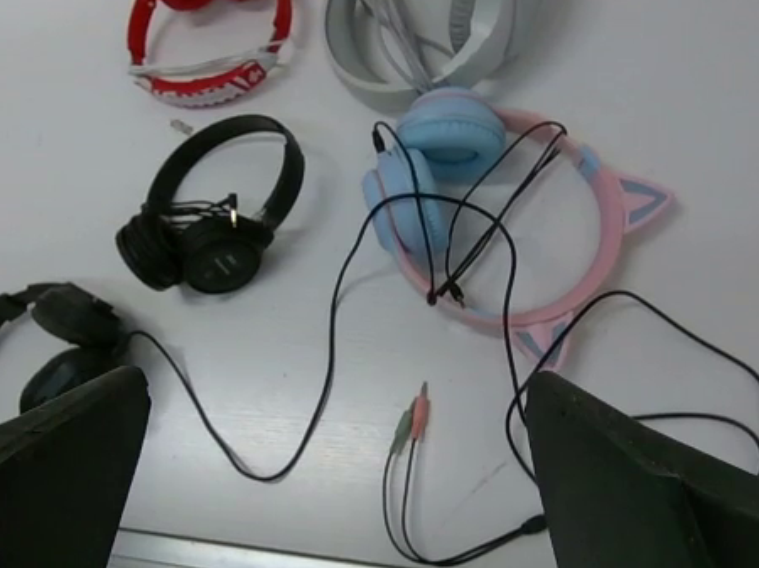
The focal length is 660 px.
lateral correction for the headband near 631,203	right
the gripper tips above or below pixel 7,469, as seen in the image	above
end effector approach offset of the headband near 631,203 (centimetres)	30.4
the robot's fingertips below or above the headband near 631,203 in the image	below
